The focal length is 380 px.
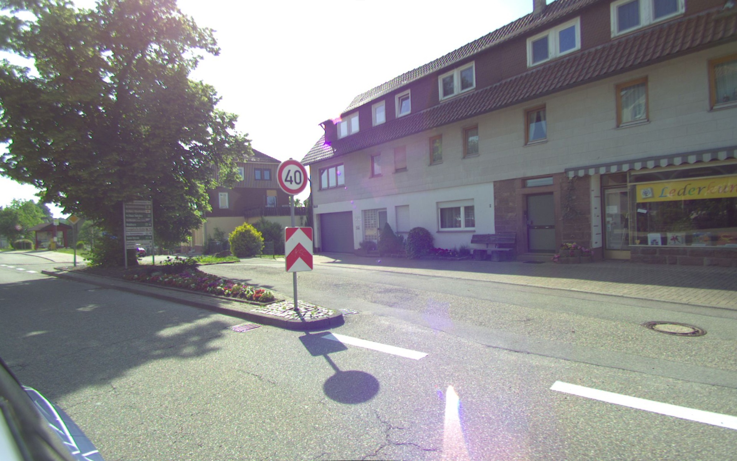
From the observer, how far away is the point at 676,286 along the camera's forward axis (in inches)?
308

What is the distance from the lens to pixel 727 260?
9465 millimetres

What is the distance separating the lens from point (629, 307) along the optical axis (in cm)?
649

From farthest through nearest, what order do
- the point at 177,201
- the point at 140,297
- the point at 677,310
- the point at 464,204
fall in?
1. the point at 177,201
2. the point at 464,204
3. the point at 140,297
4. the point at 677,310

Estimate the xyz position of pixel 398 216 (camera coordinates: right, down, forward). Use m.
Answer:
(1.73, -0.61, 18.68)

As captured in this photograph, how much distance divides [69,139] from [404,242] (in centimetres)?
1370

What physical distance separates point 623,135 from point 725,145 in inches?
89.0

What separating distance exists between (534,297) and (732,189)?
6282 millimetres

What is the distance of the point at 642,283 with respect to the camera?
826cm

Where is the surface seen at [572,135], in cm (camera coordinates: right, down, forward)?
(667, -289, 1221)

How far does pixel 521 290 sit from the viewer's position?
855cm

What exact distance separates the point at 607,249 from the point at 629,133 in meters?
3.49

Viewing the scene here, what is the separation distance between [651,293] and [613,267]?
3608 millimetres

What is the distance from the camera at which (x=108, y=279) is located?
43.1 ft

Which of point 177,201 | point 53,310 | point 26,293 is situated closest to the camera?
point 53,310

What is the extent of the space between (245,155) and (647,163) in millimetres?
14007

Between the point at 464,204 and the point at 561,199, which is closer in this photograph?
the point at 561,199

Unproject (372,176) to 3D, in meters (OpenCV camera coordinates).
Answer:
(0.48, -2.69, 20.17)

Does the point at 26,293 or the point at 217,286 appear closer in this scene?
the point at 217,286

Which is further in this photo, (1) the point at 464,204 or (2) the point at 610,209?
(1) the point at 464,204

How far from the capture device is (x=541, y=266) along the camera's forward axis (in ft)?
39.4

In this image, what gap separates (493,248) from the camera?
14.6m

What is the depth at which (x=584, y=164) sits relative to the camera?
11923 millimetres
